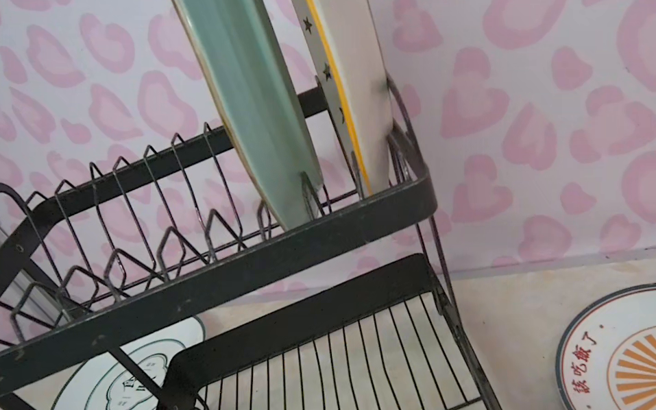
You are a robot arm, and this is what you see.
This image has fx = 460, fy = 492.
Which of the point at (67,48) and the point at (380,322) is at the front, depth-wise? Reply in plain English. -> the point at (380,322)
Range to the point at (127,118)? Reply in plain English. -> Maybe 59.7cm.
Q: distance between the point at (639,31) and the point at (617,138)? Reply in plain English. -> approx 8.6cm
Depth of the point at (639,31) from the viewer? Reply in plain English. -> Roughly 37.5cm from the viewpoint.
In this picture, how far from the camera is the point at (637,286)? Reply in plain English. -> It's about 37.5cm away.
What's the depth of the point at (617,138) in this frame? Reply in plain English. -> Depth: 41.6cm.
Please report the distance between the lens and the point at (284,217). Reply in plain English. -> The point at (284,217) sits about 20.9cm away.
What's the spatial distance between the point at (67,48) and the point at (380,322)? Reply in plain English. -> Roughly 43.9cm.
